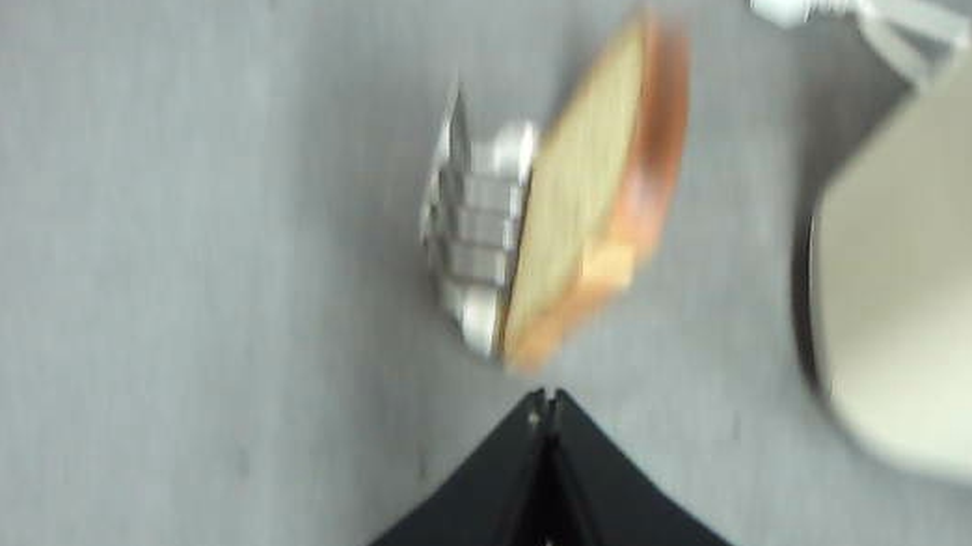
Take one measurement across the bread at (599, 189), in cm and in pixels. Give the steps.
Real size ≈ 14.1 cm
Edges: (550, 352), (652, 15)
Apparent size = √((652 − 550)² + (352 − 15)²) = 352 px
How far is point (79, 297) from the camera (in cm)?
37.0
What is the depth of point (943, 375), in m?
0.320
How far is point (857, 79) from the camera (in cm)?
50.9
